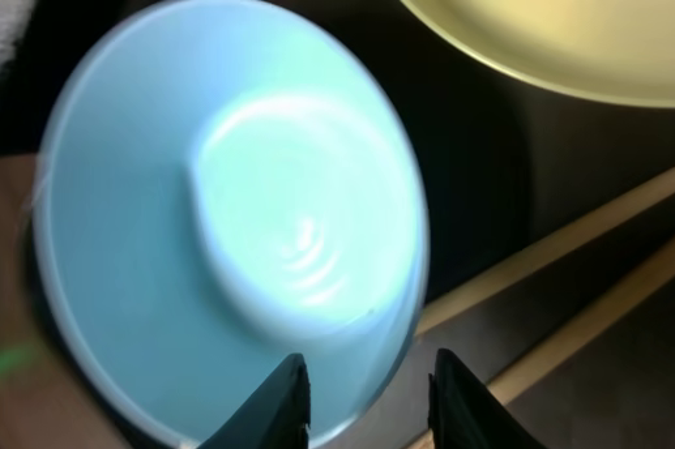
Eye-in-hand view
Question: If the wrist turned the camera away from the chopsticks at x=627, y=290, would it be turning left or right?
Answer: left

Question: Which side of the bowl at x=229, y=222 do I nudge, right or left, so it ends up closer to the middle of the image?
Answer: left

